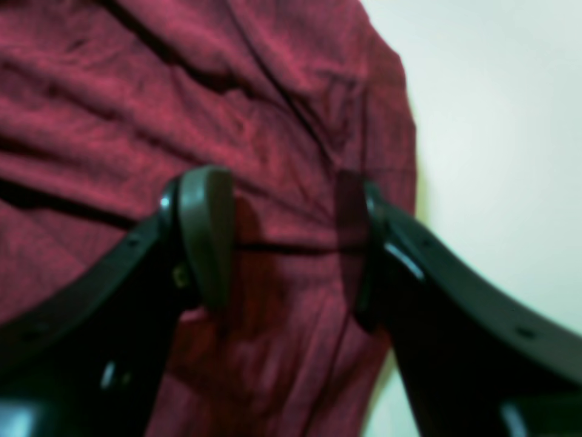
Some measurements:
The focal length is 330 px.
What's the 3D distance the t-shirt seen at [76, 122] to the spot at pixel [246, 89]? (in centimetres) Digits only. 6.6
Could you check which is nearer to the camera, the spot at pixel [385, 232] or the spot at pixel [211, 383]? spot at pixel [385, 232]
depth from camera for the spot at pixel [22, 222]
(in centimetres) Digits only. 11.9
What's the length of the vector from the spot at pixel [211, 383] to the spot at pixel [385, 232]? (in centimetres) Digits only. 7.8
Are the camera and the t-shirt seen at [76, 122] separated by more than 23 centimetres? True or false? false
